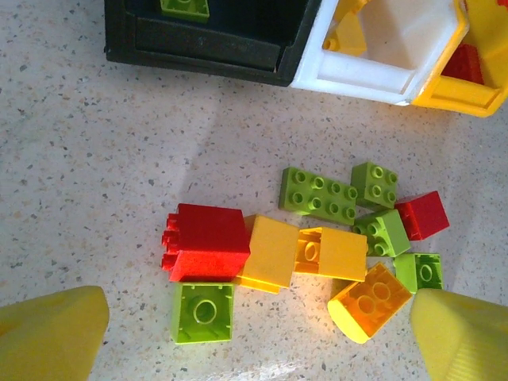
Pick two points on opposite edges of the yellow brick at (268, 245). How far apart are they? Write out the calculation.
Actual size ≈ 4.3 cm
Edge pixels: (260, 290), (273, 219)
Size in pixels = √((273 - 260)² + (290 - 219)²) = 72 px
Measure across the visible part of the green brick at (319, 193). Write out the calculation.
Actual size ≈ 3.0 cm
Edge pixels: (313, 216), (324, 178)
Size in pixels = √((324 - 313)² + (216 - 178)²) = 40 px
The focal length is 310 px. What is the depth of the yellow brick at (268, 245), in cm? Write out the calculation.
Distance from the camera = focal length · actual size / size in pixels = 310 · 4.3 / 72 = 18.5 cm
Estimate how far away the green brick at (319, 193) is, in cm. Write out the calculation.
Distance from the camera = focal length · actual size / size in pixels = 310 · 3.0 / 40 = 23.2 cm
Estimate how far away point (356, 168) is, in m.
0.260
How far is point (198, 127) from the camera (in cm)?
21.5
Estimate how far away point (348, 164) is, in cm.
26.5
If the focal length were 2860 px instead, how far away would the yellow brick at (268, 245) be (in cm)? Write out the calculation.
Distance from the camera = focal length · actual size / size in pixels = 2860 · 4.3 / 72 = 170.8 cm
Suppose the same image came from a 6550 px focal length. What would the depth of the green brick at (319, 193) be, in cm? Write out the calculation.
Distance from the camera = focal length · actual size / size in pixels = 6550 · 3.0 / 40 = 491.2 cm
